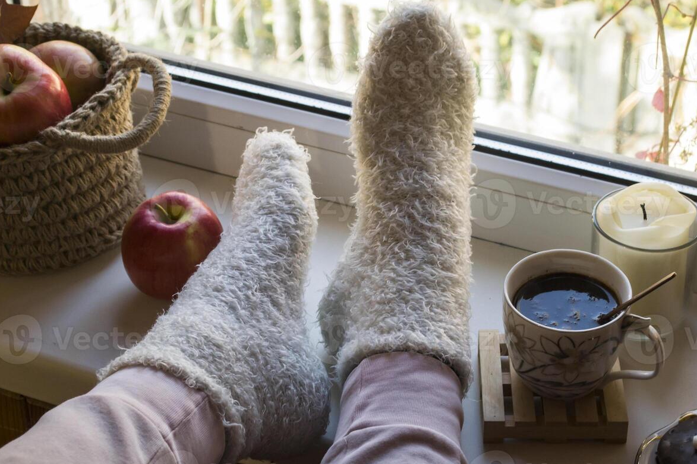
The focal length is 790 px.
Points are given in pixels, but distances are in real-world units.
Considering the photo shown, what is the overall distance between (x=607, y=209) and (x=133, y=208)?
43 cm

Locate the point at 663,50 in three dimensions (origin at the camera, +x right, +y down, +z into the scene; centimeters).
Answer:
(28, -16, 70)

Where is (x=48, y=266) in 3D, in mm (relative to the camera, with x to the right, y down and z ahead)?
(-275, 31, 737)

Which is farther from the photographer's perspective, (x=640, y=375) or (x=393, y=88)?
(x=393, y=88)

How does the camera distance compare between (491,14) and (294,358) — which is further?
(491,14)

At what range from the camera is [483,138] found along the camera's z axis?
80 centimetres

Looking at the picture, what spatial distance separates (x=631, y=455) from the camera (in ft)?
1.95

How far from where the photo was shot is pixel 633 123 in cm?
75

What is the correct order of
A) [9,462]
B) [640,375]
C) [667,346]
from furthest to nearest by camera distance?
[667,346] > [640,375] > [9,462]

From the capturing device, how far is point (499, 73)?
0.78 meters

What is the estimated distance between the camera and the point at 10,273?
2.45 ft

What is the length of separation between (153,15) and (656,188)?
598 mm

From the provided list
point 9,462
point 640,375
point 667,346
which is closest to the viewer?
point 9,462

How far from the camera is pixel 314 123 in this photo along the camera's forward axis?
0.82 m

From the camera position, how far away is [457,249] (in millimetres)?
627

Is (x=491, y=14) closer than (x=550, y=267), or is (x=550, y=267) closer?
(x=550, y=267)

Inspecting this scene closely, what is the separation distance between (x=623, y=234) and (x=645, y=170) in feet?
0.53

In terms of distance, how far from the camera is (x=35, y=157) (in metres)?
0.64

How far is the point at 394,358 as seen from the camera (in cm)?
55

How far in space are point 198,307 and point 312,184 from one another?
0.97ft

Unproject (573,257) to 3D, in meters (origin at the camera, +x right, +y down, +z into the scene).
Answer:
(0.16, 0.02, 0.58)

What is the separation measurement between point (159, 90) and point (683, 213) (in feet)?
1.47

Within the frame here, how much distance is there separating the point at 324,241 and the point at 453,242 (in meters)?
0.22
